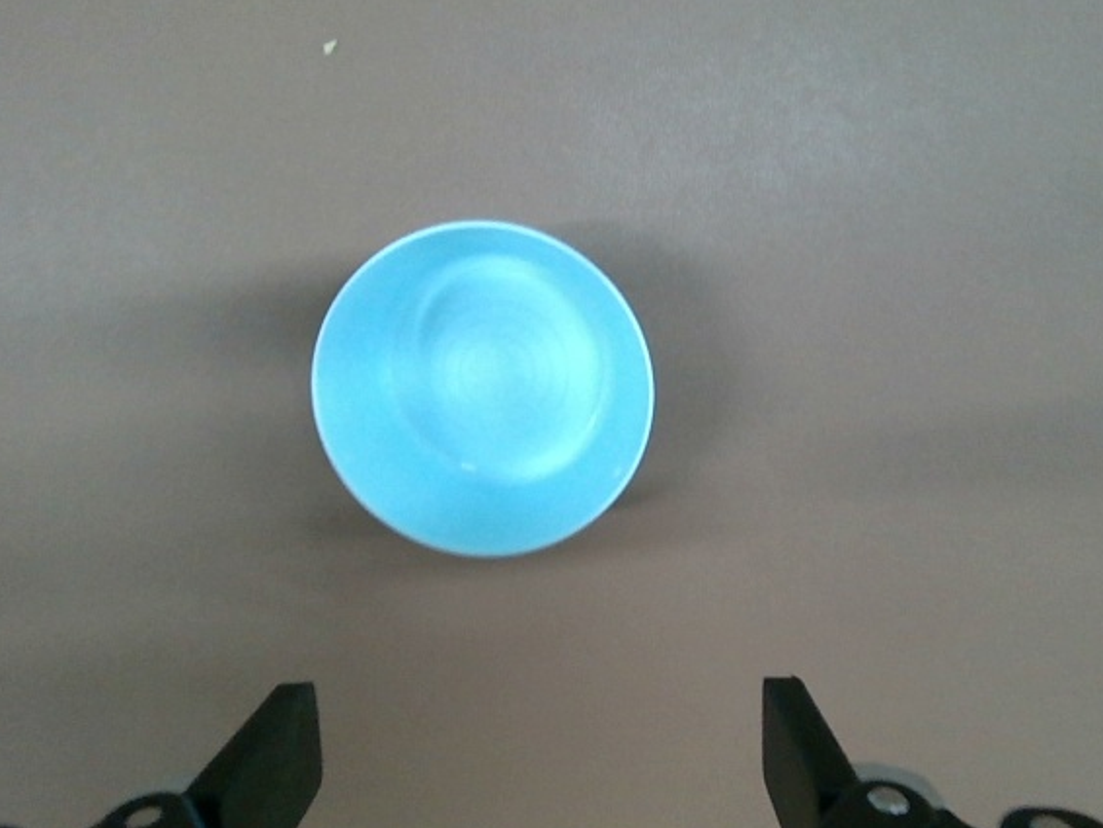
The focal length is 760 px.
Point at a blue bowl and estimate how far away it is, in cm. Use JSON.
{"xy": [484, 396], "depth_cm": 31.1}
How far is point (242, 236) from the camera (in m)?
0.300
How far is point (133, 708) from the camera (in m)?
0.358
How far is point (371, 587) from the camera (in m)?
0.339
